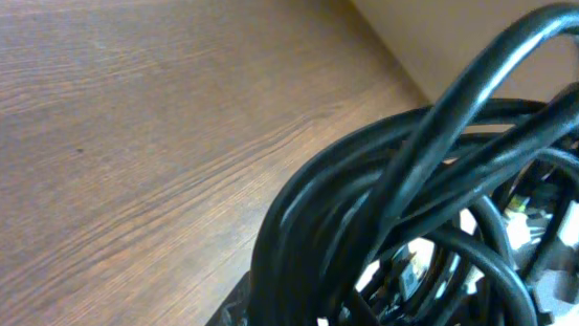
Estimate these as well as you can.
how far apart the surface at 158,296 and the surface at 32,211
130 millimeters
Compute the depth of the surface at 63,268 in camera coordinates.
289 millimeters
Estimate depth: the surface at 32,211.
297 millimeters
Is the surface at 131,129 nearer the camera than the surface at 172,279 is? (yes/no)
No
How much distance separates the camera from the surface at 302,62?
636 millimeters
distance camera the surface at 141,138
386 millimeters
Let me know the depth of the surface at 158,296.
319 millimeters
